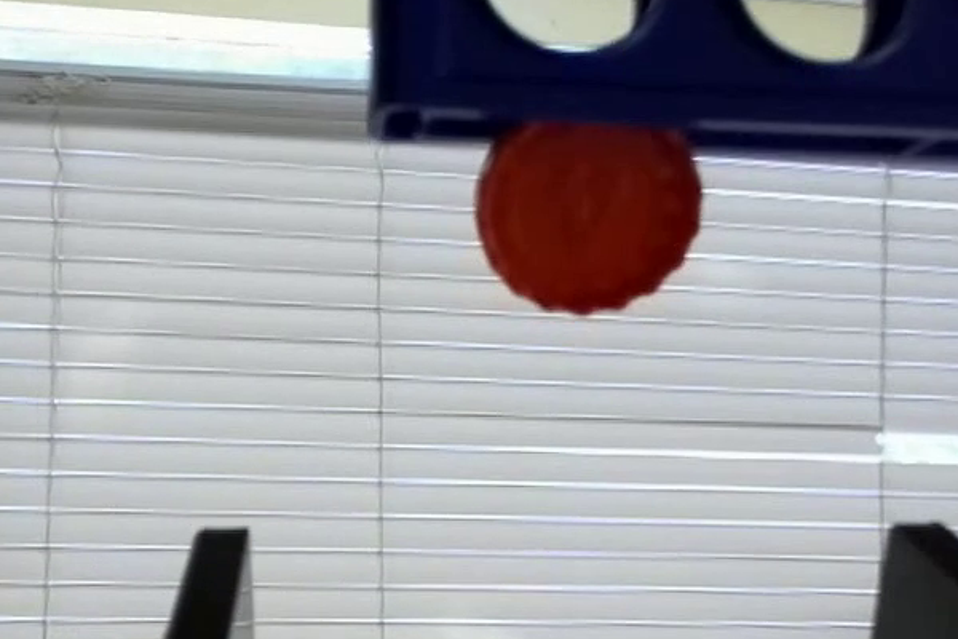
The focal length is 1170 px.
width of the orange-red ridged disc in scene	3.1 centimeters
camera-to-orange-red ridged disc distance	16.1 centimeters
